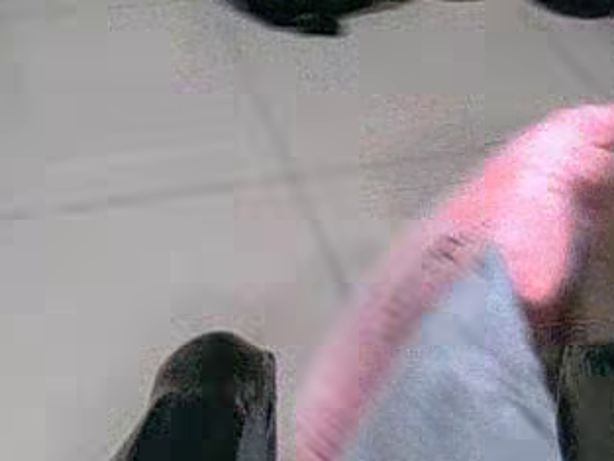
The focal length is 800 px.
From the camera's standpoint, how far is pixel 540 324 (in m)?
0.476

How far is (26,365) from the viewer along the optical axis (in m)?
0.849

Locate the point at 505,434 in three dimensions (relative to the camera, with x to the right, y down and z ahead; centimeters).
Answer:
(9.3, 9.6, 35.6)

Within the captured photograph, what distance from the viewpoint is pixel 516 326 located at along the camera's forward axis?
41.1 centimetres

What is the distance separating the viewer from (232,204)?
3.398 ft

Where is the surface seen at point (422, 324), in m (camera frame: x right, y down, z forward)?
(0.063, 0.051, 0.417)

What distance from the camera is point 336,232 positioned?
3.272 ft

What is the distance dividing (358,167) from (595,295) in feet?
2.222

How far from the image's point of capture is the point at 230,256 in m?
0.962

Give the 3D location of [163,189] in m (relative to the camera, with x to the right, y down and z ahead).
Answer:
(-0.183, -0.050, 1.059)

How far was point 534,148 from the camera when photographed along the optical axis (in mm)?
586

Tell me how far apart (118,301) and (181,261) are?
89 millimetres

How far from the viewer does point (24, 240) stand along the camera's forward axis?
98.4 centimetres

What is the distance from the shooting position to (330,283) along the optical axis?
927 millimetres

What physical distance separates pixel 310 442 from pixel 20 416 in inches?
12.23
